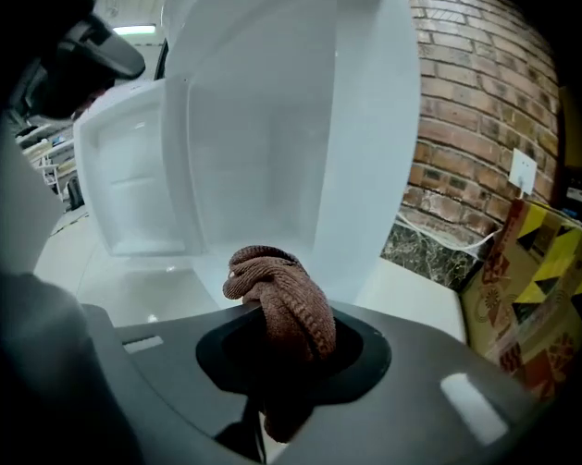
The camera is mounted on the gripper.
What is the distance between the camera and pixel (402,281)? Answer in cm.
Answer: about 30.1 cm
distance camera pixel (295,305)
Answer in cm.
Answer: about 7.1 cm
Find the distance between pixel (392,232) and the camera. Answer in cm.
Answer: about 34.0 cm
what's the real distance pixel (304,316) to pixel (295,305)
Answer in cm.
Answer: about 0.8 cm
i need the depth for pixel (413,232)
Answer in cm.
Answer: about 30.1 cm
